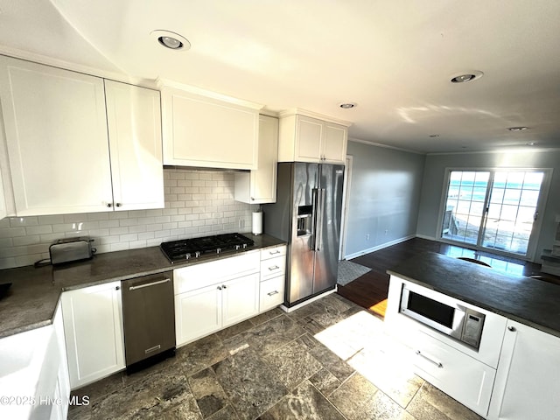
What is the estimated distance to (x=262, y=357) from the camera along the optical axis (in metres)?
2.16

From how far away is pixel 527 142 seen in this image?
4105mm

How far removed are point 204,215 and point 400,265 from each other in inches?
84.4

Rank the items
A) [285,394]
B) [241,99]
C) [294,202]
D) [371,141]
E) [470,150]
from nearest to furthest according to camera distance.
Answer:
[285,394], [241,99], [294,202], [371,141], [470,150]

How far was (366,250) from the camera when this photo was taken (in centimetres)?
513

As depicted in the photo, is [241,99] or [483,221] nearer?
[241,99]

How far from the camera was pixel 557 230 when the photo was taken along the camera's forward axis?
4.56 meters

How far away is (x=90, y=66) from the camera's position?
5.33 feet

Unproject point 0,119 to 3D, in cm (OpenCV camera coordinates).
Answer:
(-175, -57, 143)

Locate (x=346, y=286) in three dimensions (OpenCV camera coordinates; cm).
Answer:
(104, 120, 358)

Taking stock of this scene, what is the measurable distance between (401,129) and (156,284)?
356 cm

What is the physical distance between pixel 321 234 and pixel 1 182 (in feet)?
9.03

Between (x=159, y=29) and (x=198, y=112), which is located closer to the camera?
(x=159, y=29)

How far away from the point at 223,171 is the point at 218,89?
81 cm

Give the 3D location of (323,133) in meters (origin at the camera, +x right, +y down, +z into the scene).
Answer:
(0.52, -0.93, 2.76)

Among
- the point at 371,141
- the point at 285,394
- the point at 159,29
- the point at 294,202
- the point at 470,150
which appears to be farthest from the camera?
the point at 470,150

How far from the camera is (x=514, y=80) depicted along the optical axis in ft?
5.19

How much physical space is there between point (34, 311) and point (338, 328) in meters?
2.57

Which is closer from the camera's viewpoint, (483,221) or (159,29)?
(159,29)

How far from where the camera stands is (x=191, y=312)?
217 centimetres

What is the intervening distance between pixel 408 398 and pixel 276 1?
106 inches

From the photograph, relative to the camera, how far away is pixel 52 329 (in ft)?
4.38

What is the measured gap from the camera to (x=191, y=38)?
1230 mm
